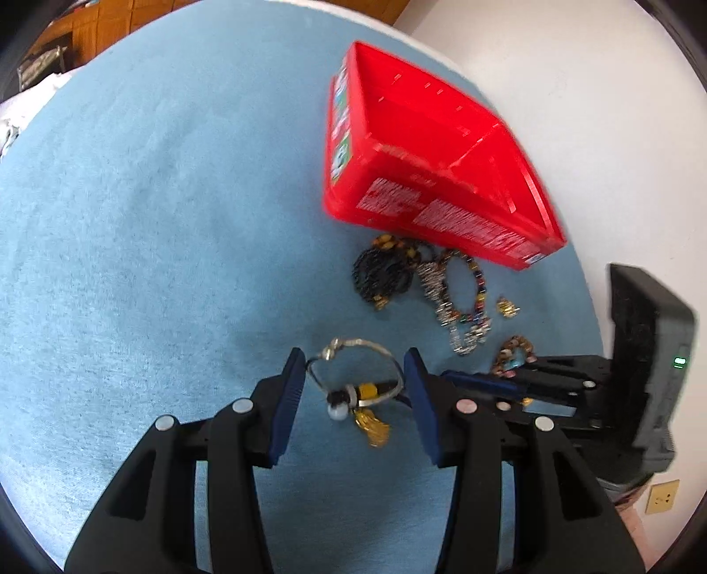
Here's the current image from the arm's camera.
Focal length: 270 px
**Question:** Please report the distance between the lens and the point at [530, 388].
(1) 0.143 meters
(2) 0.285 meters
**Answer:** 1

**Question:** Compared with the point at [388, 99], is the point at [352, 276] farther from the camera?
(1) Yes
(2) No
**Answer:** 2

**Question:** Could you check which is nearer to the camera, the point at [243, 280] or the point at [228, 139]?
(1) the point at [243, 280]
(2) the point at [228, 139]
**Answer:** 1

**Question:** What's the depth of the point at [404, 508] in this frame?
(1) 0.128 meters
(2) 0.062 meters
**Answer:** 1

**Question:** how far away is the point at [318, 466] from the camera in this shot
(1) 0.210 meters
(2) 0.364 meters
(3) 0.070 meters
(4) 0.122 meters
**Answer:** 4

